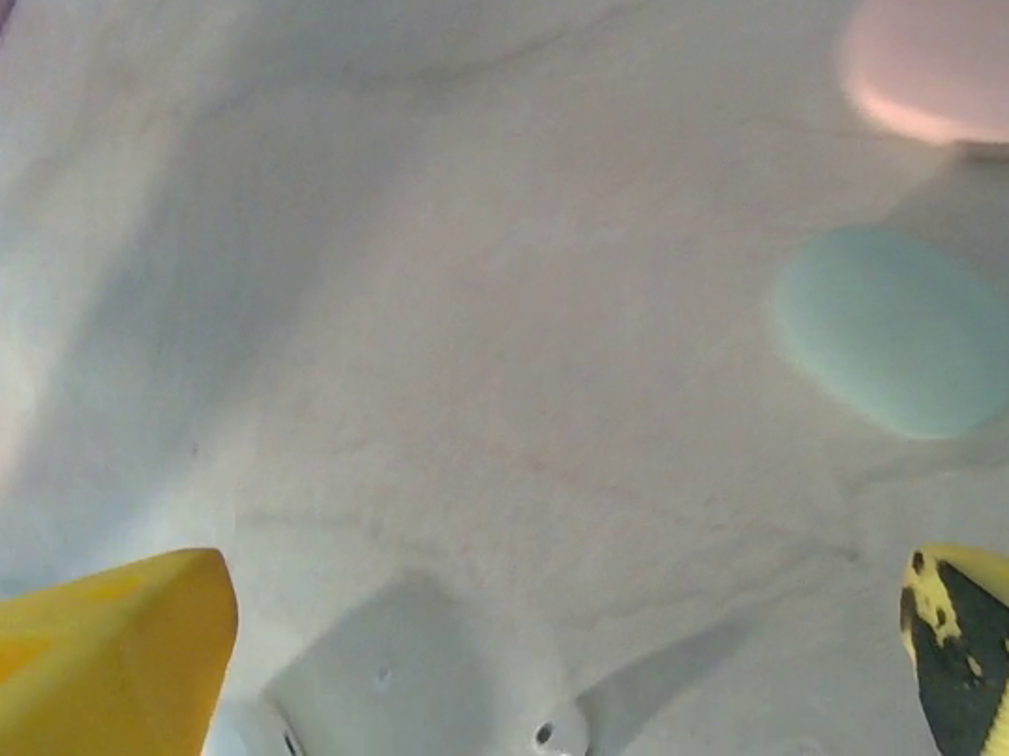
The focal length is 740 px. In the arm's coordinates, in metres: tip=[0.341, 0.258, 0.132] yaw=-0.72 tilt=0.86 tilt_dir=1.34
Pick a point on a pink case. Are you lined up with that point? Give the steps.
Pink case: pixel (976, 53)
Going straight down, the gripper lands at: (784, 546)
Error right in the picture ≈ 0.061 m
Error up in the picture ≈ 0.115 m
Picture right, in the arm's axes = (cos(yaw), sin(yaw)) = (cos(-0.72), sin(-0.72)) = (0.752, -0.659)
Picture up, in the arm's axes = (-sin(yaw), cos(yaw)) = (0.659, 0.752)
Move = error right · picture right + error up · picture up = 0.061 · (0.752, -0.659) + 0.115 · (0.659, 0.752) = (0.122, 0.046) m
Goal = tip + move = (0.341, 0.258) + (0.122, 0.046) = (0.463, 0.304) m
Length of the move = √(0.122² + 0.046²) = 0.130 m
Lined up (within 0.02 m)? 0.130 ≥ 0.02, so no
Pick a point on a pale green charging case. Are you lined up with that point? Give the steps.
Pale green charging case: pixel (901, 331)
Going straight down, the gripper lands at: (784, 546)
Error right in the picture ≈ 0.037 m
Error up in the picture ≈ 0.049 m
Picture right, in the arm's axes = (cos(yaw), sin(yaw)) = (cos(-0.72), sin(-0.72)) = (0.752, -0.659)
Picture up, in the arm's axes = (-sin(yaw), cos(yaw)) = (0.659, 0.752)
Move = error right · picture right + error up · picture up = 0.037 · (0.752, -0.659) + 0.049 · (0.659, 0.752) = (0.060, 0.012) m
Goal = tip + move = (0.341, 0.258) + (0.060, 0.012) = (0.401, 0.270) m
Length of the move = √(0.060² + 0.012²) = 0.061 m
Lined up (within 0.02 m)? 0.061 ≥ 0.02, so no
